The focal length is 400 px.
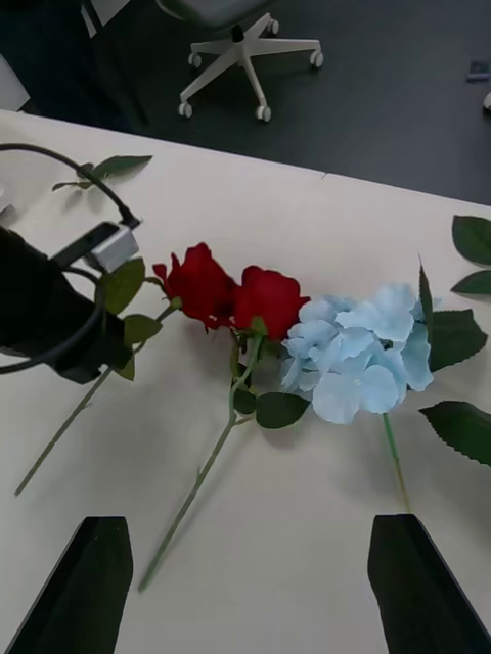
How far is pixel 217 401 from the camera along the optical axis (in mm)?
416

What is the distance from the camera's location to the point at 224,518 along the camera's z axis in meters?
0.363

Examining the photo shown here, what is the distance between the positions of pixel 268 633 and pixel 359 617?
0.239ft

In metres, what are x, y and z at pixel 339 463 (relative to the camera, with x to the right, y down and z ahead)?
(0.089, 0.122, 0.362)

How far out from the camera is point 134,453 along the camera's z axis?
16.21 inches

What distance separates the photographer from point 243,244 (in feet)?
1.649

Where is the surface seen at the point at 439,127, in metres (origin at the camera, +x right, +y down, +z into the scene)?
(0.741, -0.751, 1.482)

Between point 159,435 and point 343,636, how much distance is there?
0.764 ft

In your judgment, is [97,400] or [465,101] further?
[465,101]

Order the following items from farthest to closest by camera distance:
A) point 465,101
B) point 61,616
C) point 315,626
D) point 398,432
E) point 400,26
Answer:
point 400,26
point 465,101
point 398,432
point 315,626
point 61,616

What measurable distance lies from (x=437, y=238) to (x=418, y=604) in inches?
16.87

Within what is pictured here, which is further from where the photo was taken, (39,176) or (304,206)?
(39,176)

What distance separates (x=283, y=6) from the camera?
2094 mm

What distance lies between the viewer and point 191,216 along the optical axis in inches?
21.52

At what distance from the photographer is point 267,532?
1.149ft

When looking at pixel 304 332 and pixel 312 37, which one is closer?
pixel 304 332

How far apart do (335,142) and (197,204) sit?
124.0 centimetres

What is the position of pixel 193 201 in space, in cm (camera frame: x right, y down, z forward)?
(-6.5, -17.6, 55.9)

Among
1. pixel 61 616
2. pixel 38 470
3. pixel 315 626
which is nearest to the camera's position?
pixel 61 616

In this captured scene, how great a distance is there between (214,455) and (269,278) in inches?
6.86

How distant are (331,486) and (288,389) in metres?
0.093

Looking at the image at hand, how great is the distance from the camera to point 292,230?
0.495 metres

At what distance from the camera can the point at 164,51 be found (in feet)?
7.111
